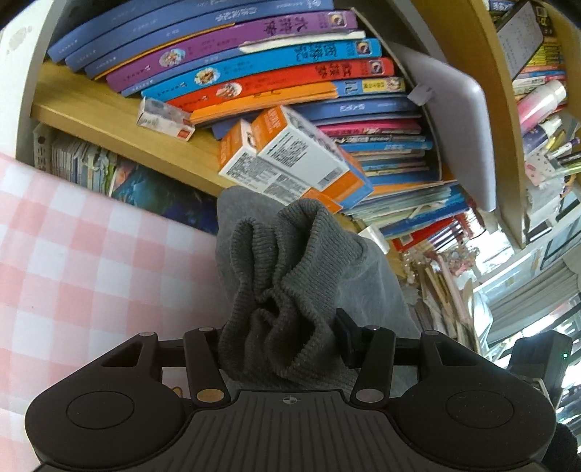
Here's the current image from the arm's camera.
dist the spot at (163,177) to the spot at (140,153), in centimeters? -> Somewhere around 8.8 centimeters.
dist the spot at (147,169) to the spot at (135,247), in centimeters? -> Somewhere around 12.2 centimeters.
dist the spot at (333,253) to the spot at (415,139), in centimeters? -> Somewhere around 26.0 centimeters.
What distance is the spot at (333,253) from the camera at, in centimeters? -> Close to 12.7 centimeters.
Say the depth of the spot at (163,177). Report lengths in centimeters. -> Approximately 26.9 centimeters.
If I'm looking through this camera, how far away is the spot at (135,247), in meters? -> The spot at (135,247) sits about 0.178 meters away.
